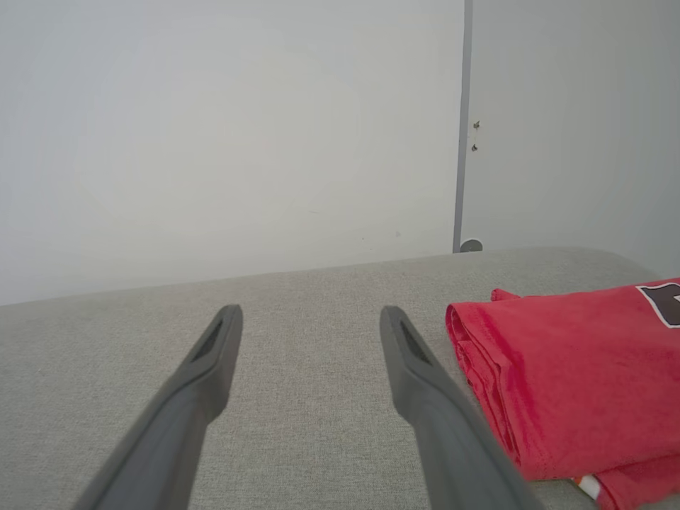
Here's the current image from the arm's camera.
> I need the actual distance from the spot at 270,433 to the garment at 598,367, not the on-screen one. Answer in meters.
0.229 m.
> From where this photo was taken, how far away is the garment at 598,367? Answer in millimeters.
248 mm.
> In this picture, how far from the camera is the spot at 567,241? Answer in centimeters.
70.4 cm.
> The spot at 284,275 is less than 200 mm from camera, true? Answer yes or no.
No.
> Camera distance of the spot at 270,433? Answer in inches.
10.0 in.
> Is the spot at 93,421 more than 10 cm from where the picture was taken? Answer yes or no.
Yes.
